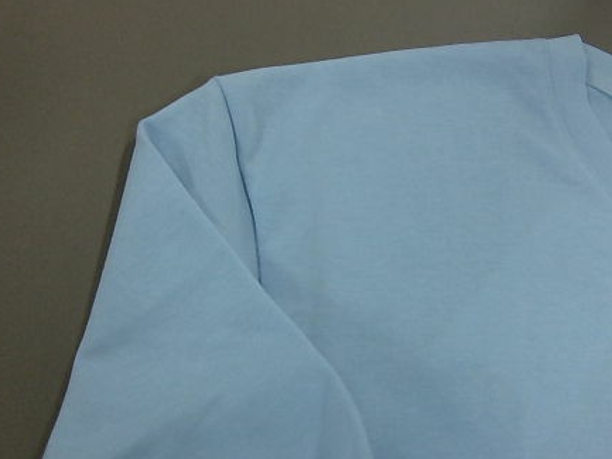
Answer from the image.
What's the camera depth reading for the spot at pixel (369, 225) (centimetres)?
24.5 centimetres.

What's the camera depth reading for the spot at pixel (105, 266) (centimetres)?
22.2 centimetres.

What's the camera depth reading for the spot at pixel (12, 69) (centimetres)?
24.8 centimetres.

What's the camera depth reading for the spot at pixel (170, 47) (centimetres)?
26.3 centimetres.

